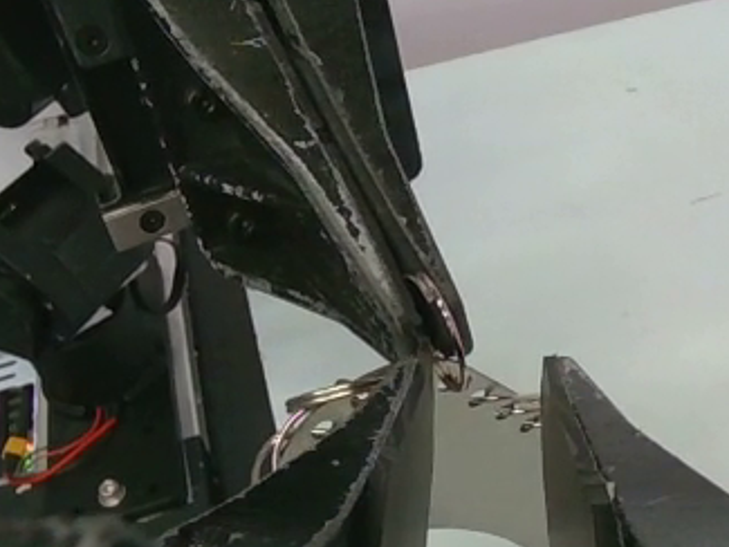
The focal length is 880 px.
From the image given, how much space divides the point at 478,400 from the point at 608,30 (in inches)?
25.55

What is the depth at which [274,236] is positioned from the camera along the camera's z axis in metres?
0.199

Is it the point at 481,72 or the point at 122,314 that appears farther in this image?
the point at 481,72

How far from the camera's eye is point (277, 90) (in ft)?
0.544

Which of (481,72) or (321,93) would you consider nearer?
(321,93)

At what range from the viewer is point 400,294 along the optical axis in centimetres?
15.6

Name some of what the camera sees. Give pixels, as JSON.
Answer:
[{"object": "short chain", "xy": [483, 400]}, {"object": "small silver keyring", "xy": [438, 310]}]

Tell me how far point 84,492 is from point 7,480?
0.048 m

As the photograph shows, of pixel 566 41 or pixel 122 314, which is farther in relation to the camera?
pixel 566 41

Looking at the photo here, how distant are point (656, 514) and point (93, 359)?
44.2 centimetres

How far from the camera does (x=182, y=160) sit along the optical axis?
0.200m

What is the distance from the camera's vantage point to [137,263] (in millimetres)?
463

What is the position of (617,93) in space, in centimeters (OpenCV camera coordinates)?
(19.8, -14.1, 66.7)

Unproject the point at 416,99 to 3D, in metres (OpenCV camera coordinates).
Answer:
(0.042, -0.138, 0.702)

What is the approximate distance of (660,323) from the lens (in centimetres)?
50.0

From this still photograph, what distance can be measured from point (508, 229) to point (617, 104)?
16.3 centimetres

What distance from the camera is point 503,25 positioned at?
784mm

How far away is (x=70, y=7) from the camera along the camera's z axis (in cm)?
18.8
